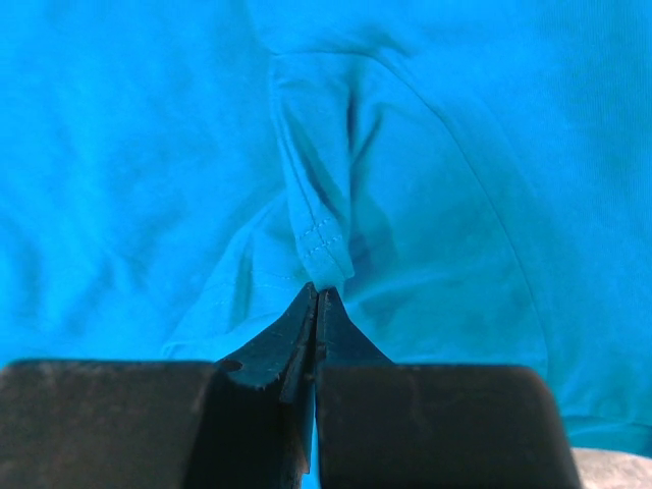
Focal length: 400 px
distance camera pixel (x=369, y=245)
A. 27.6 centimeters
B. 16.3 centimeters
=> B.
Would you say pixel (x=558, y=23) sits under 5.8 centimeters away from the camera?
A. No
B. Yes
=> A.
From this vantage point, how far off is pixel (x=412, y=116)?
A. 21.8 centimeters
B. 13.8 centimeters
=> B.
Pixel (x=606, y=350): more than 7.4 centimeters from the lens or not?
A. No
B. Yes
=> B.
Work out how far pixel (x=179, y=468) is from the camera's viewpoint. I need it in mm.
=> 29 millimeters.
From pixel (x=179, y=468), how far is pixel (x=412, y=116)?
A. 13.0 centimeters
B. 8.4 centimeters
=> A.
